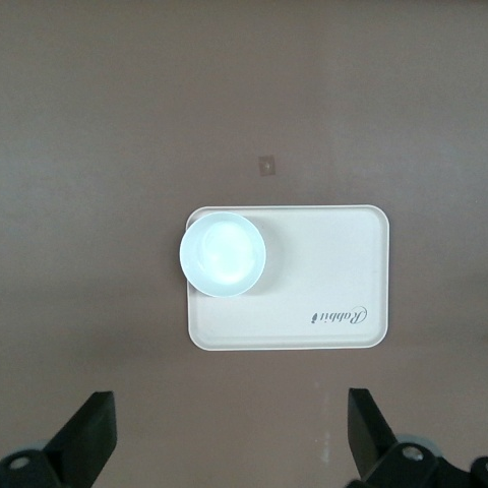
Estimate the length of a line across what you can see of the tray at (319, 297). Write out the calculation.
Actual size ≈ 22.0 cm
Edge pixels: (287, 207), (289, 349)
Size in the image = √((289 − 287)² + (349 − 207)²) = 142 px
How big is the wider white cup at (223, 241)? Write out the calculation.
Actual size ≈ 12.1 cm
Edge pixels: (223, 211), (223, 296)
Size in the image = 296 − 211 = 85 px
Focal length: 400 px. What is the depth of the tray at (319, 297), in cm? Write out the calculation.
Distance from the camera = focal length × actual size / size in the image = 400 × 22.0 / 142 = 62.0 cm
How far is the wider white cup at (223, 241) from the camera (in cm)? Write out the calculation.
Distance from the camera = focal length × actual size / size in the image = 400 × 12.1 / 85 = 56.9 cm
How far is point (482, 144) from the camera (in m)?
0.596
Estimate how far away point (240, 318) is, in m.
0.608
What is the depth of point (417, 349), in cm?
61.7
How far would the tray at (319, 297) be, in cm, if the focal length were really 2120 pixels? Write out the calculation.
Distance from the camera = focal length × actual size / size in the image = 2120 × 22.0 / 142 = 328.5 cm
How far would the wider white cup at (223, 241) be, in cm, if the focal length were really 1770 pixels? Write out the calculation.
Distance from the camera = focal length × actual size / size in the image = 1770 × 12.1 / 85 = 252.0 cm
